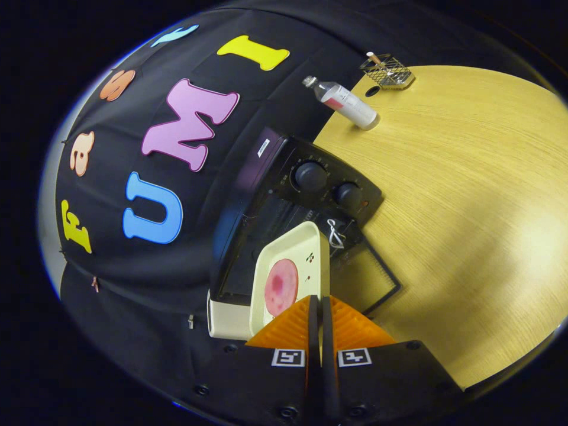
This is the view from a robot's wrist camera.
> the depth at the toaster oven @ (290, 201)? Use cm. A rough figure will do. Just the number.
23
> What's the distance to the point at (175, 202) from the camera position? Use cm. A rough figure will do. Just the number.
70
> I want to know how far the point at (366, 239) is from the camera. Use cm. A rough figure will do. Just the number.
27
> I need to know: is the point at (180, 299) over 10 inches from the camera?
yes
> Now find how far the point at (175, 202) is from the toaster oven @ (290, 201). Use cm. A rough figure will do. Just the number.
65
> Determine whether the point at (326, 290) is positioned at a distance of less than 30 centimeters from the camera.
yes
